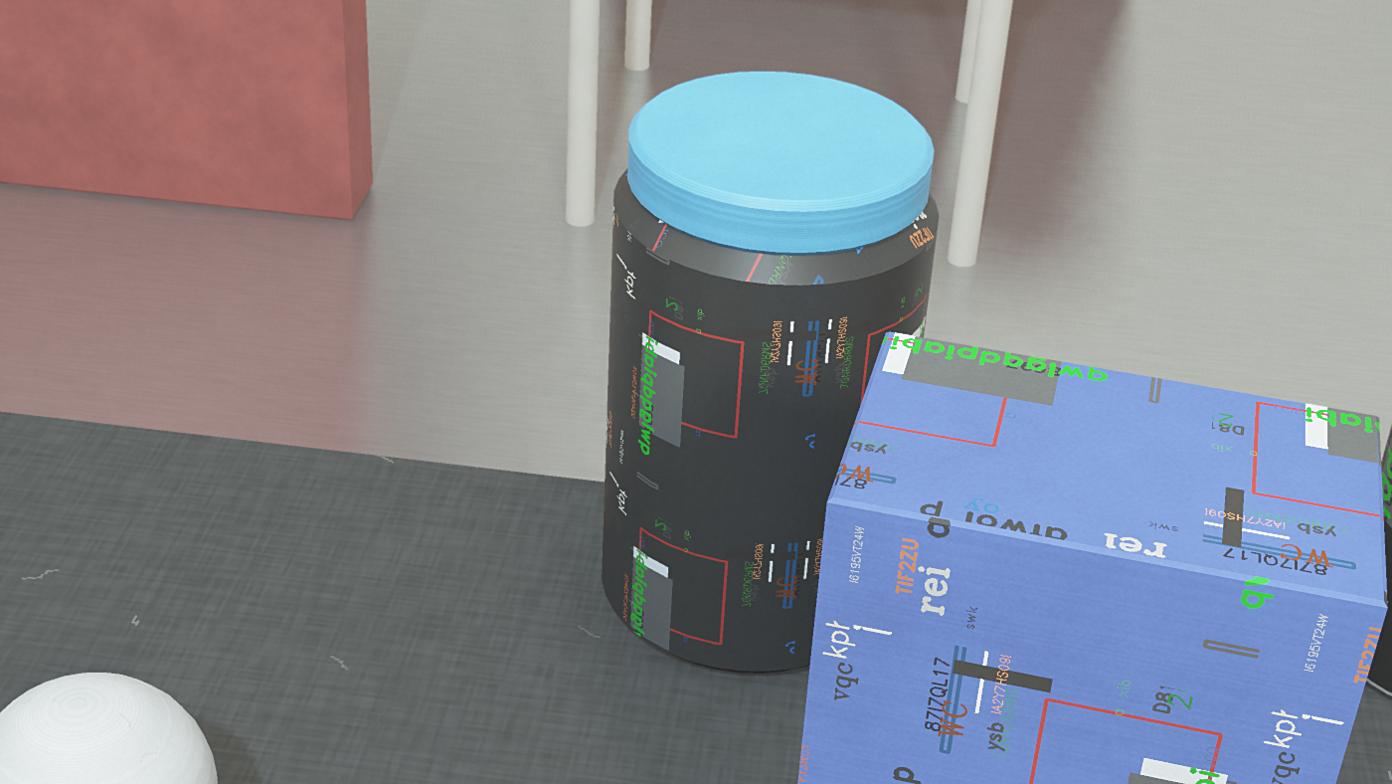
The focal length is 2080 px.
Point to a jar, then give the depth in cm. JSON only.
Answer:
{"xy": [750, 347], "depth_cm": 50.5}

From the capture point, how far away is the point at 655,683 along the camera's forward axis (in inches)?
22.16

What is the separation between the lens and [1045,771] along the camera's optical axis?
0.38 meters

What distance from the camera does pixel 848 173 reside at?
50.1 centimetres

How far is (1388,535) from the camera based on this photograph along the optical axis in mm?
552

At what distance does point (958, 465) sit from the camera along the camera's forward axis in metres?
0.37

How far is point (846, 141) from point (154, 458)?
9.92 inches

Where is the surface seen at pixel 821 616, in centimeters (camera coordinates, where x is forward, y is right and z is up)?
(36.9, 2.2, -4.0)

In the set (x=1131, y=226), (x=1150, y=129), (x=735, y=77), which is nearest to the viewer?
(x=735, y=77)

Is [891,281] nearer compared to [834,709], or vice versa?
[834,709]

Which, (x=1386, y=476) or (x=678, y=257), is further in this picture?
(x=1386, y=476)

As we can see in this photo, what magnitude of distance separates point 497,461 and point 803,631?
1175mm

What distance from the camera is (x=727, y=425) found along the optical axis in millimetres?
518

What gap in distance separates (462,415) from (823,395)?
1.28 meters

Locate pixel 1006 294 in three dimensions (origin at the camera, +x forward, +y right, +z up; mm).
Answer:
(1989, 297, 94)

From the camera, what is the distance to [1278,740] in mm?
358

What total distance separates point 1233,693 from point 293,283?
5.442 feet

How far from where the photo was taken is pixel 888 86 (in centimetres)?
237.5
